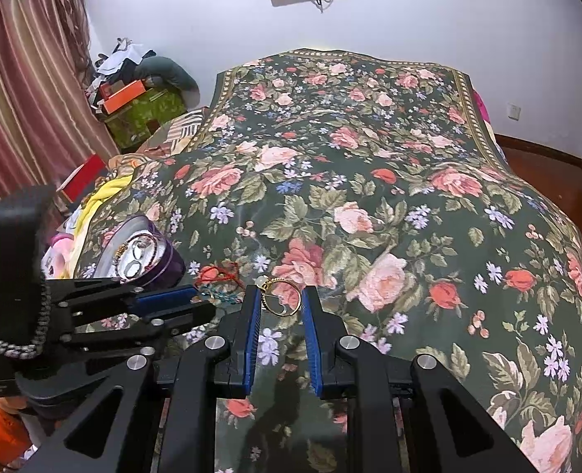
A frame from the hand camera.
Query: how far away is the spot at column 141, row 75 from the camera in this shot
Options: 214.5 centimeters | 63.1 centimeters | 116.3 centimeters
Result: 116.3 centimeters
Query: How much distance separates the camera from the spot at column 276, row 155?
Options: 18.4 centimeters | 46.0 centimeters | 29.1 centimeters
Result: 29.1 centimeters
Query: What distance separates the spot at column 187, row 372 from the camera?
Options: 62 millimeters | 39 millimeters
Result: 62 millimeters
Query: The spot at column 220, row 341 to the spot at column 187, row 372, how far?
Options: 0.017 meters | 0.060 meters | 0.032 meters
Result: 0.017 meters
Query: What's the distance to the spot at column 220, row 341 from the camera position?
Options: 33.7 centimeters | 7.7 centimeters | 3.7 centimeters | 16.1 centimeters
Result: 7.7 centimeters
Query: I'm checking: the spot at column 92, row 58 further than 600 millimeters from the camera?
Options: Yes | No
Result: Yes
